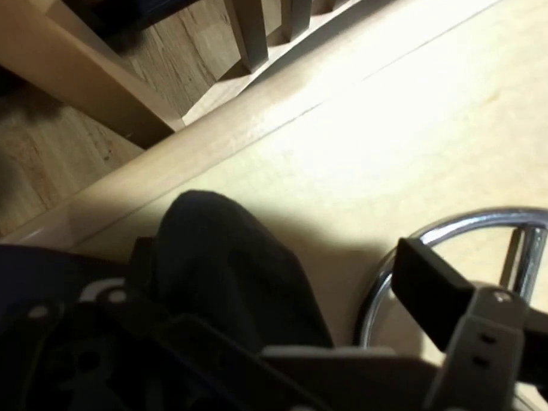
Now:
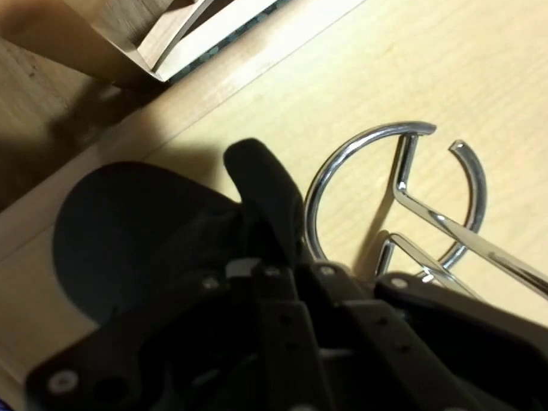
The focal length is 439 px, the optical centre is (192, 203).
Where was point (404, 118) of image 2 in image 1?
[522, 203]
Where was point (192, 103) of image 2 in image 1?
[196, 151]
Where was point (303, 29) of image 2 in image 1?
[359, 62]
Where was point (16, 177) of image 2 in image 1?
hidden
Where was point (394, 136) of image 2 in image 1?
[505, 229]
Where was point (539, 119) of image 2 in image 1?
out of view
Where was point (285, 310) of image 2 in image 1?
on the gripper
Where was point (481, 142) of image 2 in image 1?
out of view
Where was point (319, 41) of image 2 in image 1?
[382, 79]
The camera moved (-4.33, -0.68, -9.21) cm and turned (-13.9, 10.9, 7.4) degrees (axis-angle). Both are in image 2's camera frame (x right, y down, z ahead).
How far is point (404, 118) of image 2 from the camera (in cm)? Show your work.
Same point in image 1: (522, 203)
Lens distortion: small
Corrected for the turn = (522, 203) rotated by (13.9, -10.9, -7.4) degrees = (407, 66)
Shift in y = 66 - 118 = -52 px
Pixels from centre = 66 - 203 = -137 px
Depth = (focal length · move down - pixels from centre · move ahead) / shift = (439 · (-0.68) - (-137) · (-9.21)) / (-52) = (-298.52 - 1261.77) / (-52) = -1560.29 / (-52) = 30.0 cm
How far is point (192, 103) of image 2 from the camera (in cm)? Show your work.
Same point in image 1: (196, 151)
Lens distortion: small
Corrected for the turn = (196, 151) rotated by (13.9, -10.9, -7.4) degrees = (94, 41)
Shift in x = 94 - 192 = -98 px
Pixels from centre = 94 - 192 = -98 px
Depth = (focal length · move right - pixels from centre · move ahead) / shift = (439 · (-4.33) - (-98) · (-9.21)) / (-98) = (-1900.87 - 902.58) / (-98) = -2803.45 / (-98) = 28.6 cm
